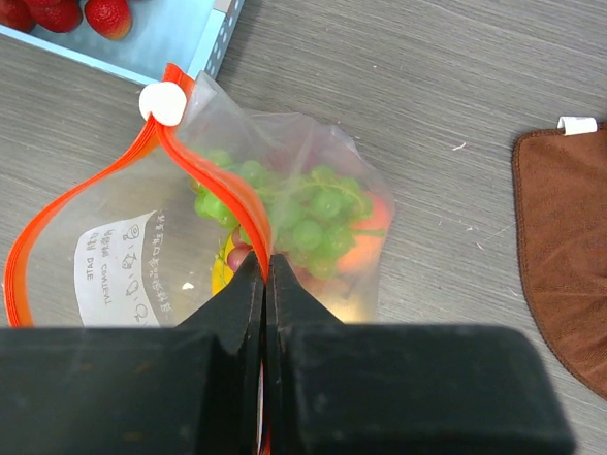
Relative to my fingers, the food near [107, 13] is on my left.
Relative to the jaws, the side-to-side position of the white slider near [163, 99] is 3.6 cm left.
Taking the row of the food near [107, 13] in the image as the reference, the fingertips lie below it.
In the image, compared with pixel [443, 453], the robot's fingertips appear higher.
